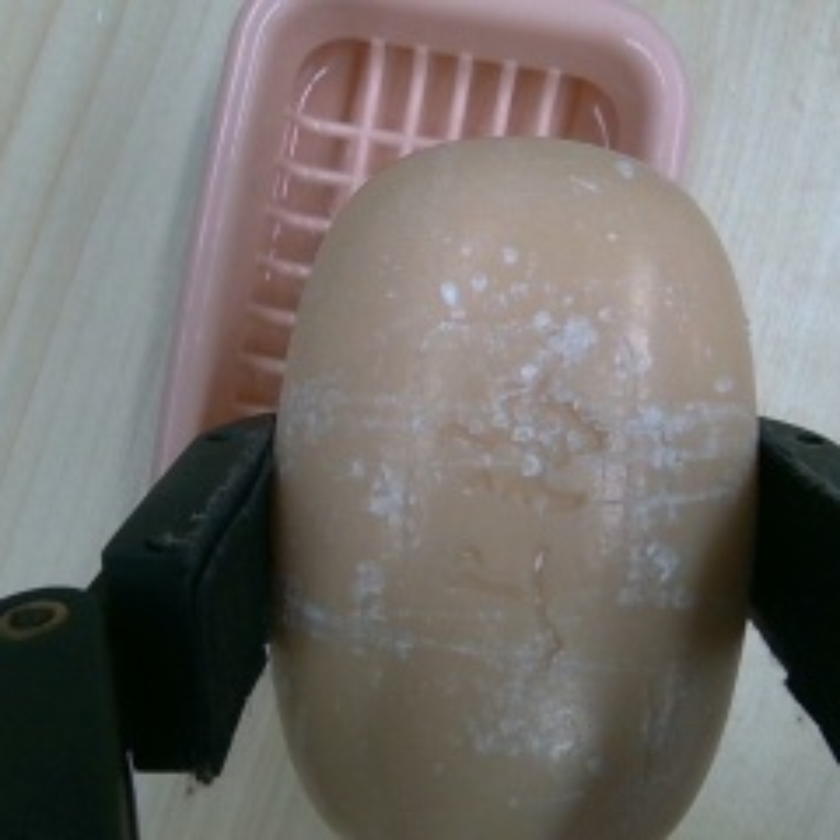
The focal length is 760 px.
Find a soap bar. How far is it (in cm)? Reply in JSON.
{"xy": [516, 449], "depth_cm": 7.4}
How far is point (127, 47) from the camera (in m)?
0.17
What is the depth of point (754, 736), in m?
0.17
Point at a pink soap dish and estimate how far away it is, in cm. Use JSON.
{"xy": [362, 78], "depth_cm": 15.2}
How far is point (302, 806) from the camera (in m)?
0.17
